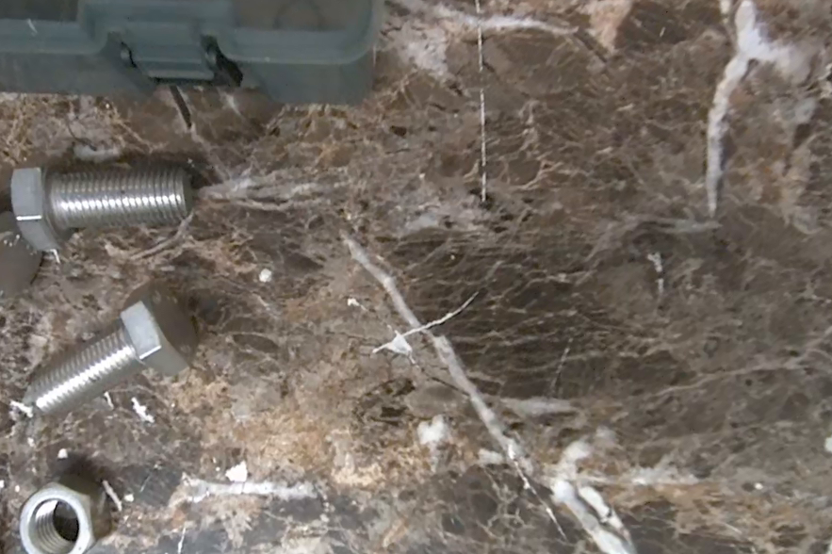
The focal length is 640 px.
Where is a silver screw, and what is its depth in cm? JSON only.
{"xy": [154, 333], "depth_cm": 17.9}
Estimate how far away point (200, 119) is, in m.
0.205
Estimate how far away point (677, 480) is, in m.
0.184
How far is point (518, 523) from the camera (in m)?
0.189
